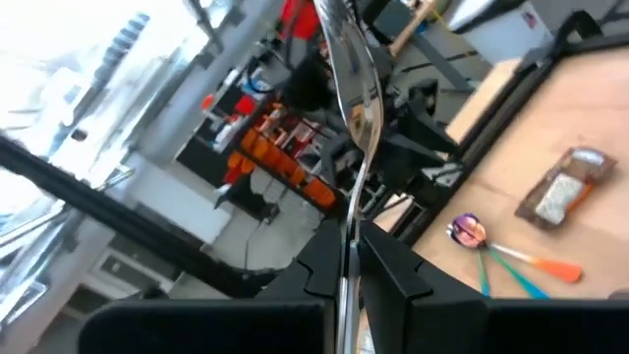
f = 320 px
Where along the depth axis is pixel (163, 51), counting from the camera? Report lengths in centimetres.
414.1
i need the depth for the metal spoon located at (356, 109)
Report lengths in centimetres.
10.0
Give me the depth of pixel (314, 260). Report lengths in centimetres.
7.4
